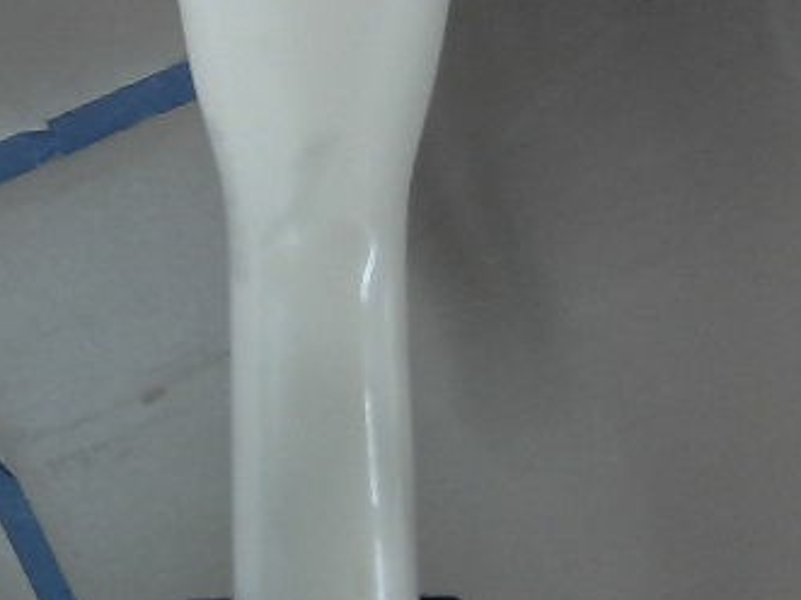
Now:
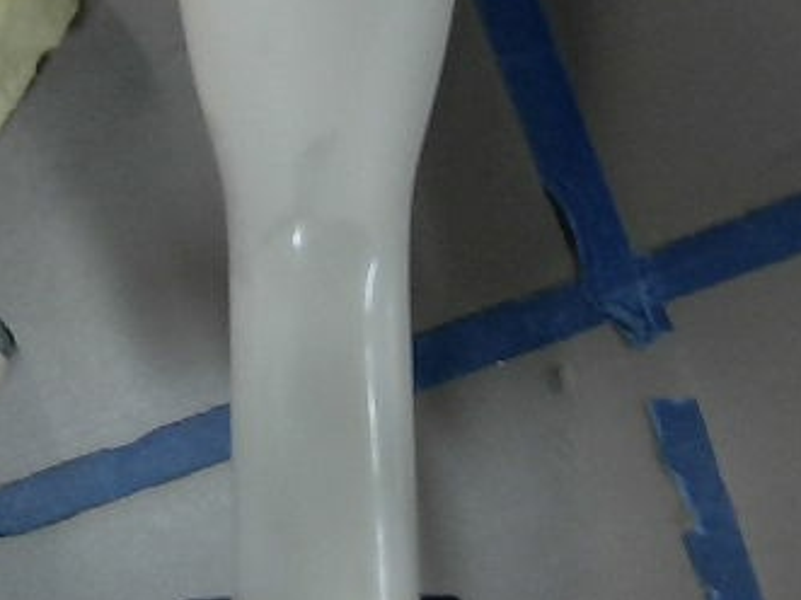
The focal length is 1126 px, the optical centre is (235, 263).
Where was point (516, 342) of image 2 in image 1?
out of view
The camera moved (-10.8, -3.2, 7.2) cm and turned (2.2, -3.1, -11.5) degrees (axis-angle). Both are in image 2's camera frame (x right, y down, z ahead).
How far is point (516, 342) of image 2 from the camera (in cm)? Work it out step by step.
Same point in image 1: out of view, so can't triangulate
Depth by eye ≈ 20.0 cm
